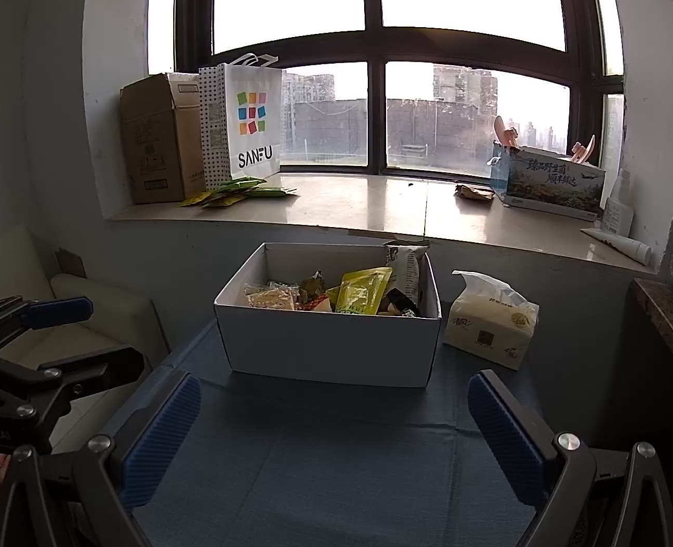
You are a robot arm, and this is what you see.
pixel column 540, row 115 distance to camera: 83 cm
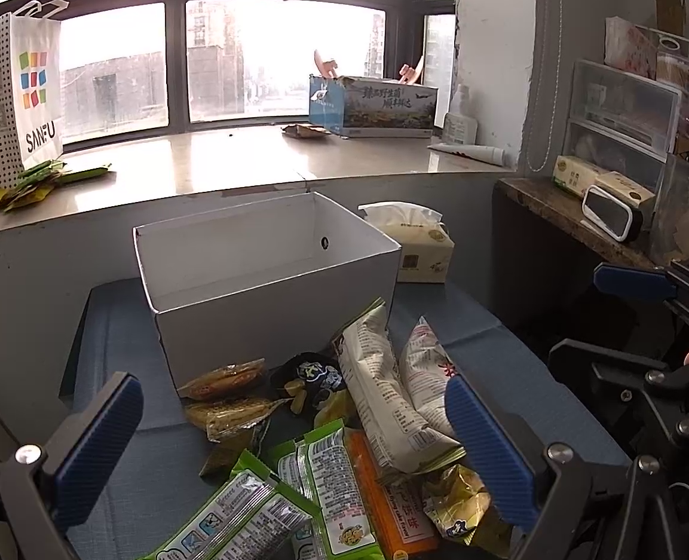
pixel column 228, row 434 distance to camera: 28 cm
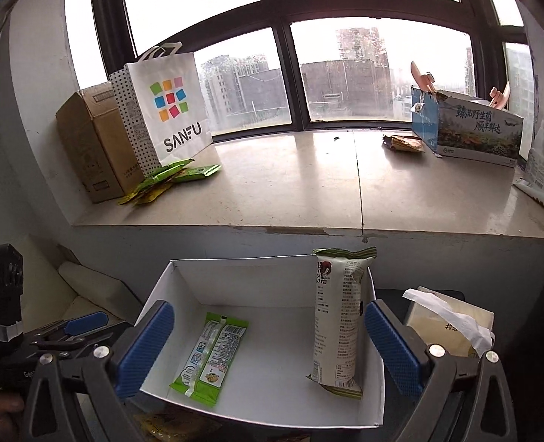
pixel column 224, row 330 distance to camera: 33 cm
